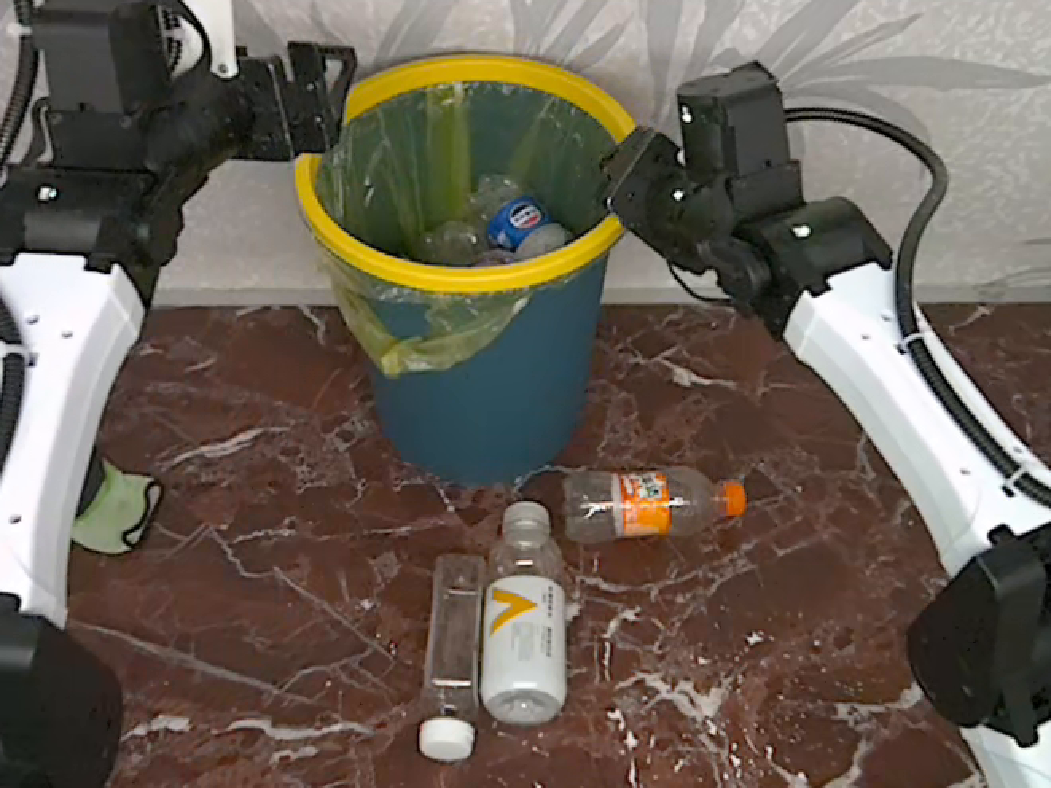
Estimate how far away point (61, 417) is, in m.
0.54
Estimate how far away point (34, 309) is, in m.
0.56
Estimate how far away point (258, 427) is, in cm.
113.6
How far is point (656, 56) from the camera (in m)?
1.08
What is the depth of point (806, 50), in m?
1.08
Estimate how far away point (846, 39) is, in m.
1.07
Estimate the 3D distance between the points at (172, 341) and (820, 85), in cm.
69.0
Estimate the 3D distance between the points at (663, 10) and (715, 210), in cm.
38.3
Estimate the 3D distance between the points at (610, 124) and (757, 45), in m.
0.20
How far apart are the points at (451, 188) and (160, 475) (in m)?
0.38
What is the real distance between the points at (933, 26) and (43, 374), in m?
0.85
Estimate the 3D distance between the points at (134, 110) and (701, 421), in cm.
67.3
